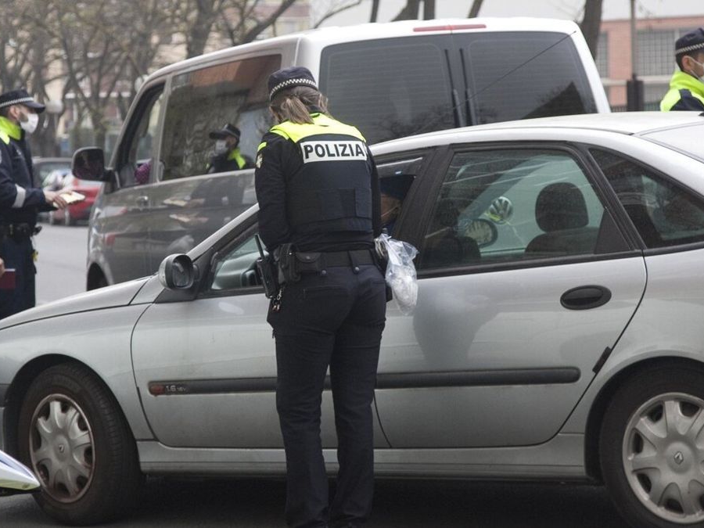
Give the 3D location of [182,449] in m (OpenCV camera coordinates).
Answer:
(-0.65, 0.72, 11.28)

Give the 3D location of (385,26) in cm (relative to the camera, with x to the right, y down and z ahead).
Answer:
(17, -124, 1533)

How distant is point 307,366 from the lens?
9.95m

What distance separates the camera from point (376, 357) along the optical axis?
397 inches

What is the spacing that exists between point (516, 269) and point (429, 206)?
2.50 ft

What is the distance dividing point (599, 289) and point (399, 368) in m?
1.05

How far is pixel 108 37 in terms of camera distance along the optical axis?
72.6 meters

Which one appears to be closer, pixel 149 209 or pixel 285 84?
pixel 285 84

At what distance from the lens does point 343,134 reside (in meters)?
10.0

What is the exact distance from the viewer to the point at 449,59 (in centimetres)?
1524

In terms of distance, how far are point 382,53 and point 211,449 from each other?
4.50 metres

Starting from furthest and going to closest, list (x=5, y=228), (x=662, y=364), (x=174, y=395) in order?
(x=5, y=228) → (x=174, y=395) → (x=662, y=364)

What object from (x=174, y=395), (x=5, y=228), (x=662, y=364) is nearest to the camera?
(x=662, y=364)

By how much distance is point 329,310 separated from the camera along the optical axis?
9.80 metres

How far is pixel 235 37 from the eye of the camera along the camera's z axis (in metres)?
70.6

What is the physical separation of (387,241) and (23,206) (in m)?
7.79

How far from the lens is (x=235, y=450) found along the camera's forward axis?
11.0m

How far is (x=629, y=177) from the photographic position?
9.80 m

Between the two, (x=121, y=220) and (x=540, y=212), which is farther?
(x=121, y=220)

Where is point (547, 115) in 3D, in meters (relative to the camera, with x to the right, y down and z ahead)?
(1.03, -0.79, 15.42)

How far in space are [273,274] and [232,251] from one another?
121 centimetres

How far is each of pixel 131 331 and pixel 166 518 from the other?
91 cm
